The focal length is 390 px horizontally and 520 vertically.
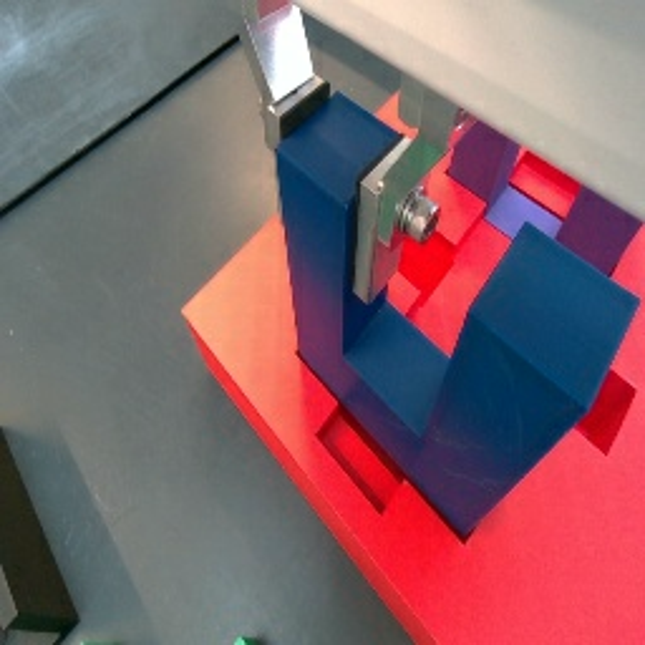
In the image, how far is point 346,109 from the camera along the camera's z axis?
135mm

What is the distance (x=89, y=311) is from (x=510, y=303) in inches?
11.57

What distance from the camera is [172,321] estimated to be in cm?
28.5

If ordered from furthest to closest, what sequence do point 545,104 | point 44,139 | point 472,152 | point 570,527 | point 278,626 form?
point 44,139 > point 472,152 > point 278,626 > point 570,527 > point 545,104

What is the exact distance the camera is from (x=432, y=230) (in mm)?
115

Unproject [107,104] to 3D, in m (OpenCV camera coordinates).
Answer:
(-0.199, -0.156, 0.372)

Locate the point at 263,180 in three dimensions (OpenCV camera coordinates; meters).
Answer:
(-0.045, -0.092, 0.339)

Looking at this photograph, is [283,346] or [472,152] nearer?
[283,346]

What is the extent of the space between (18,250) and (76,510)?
187mm

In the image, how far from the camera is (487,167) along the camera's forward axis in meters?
0.230

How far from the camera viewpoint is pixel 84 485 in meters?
0.240

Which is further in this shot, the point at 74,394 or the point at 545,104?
the point at 74,394

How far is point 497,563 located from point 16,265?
37.1 centimetres

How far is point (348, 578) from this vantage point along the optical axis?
0.211 m

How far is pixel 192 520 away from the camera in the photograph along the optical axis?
0.228 metres

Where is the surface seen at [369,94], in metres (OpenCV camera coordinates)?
(0.052, -0.165, 0.378)

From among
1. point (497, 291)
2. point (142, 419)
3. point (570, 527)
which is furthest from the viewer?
point (142, 419)

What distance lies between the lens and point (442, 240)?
238 mm

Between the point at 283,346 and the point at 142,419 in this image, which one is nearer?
the point at 283,346

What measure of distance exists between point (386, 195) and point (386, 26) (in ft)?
0.125

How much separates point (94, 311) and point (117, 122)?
0.164 meters

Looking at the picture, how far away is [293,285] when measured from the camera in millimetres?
170

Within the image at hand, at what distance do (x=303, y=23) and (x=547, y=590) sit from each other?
44.4cm
